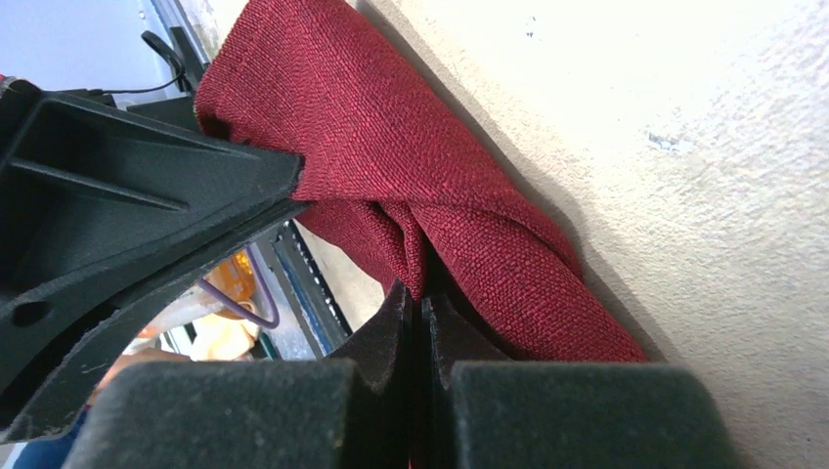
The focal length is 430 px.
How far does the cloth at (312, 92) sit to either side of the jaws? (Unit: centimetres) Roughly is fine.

3 cm to the left

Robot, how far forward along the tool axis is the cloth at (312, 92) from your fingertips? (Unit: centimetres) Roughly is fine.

3 cm

